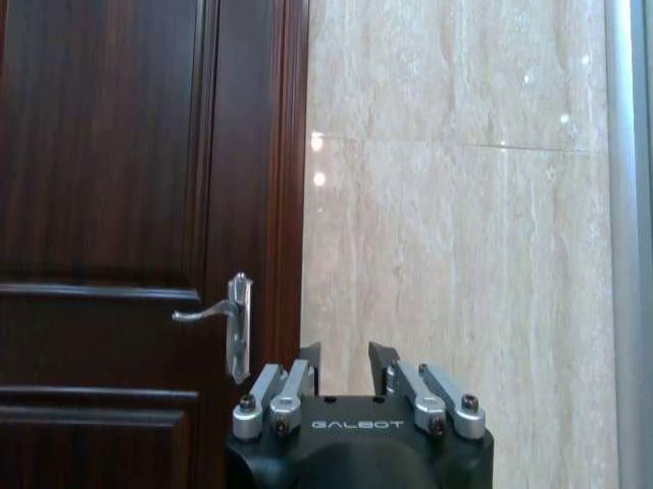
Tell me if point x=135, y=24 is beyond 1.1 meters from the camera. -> No
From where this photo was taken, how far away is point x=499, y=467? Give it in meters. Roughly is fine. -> 0.50 meters
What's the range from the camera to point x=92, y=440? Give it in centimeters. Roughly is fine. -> 58 centimeters
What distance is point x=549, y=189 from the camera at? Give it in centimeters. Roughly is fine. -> 54 centimeters
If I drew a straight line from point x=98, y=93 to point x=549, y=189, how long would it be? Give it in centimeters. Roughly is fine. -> 82 centimeters
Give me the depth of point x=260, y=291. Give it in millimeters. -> 592 millimeters
